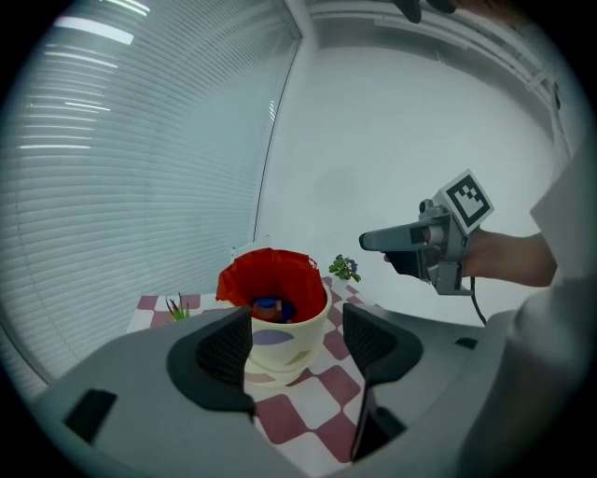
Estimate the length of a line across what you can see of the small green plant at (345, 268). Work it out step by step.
True size ≈ 12.1 cm
Edges: (333, 262), (359, 275)
Size in the image = √((359 - 333)² + (275 - 262)²) = 29 px
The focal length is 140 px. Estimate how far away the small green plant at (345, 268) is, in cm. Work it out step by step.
Distance from the camera = focal length × true size / size in the image = 140 × 12.1 / 29 = 58.4 cm
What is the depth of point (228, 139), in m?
0.469
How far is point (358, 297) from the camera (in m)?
0.553
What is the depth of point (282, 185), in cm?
94.8
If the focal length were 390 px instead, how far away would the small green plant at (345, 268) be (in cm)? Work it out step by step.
Distance from the camera = focal length × true size / size in the image = 390 × 12.1 / 29 = 162.7 cm
